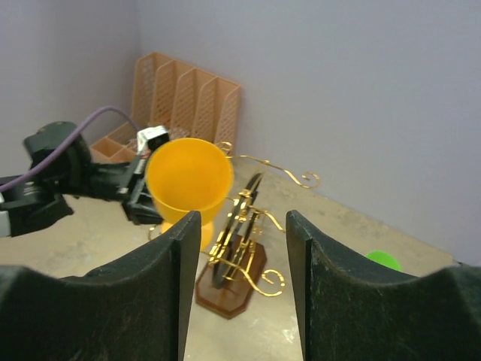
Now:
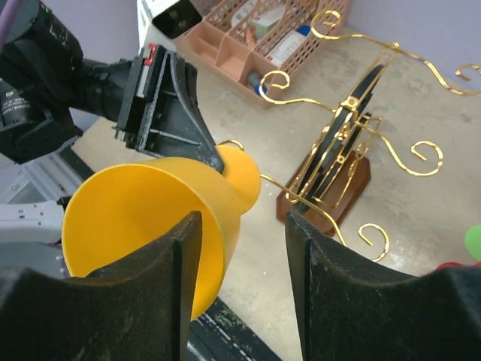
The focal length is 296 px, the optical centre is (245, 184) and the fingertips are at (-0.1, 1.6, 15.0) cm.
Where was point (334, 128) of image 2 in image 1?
[235, 213]
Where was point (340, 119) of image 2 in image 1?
[238, 206]
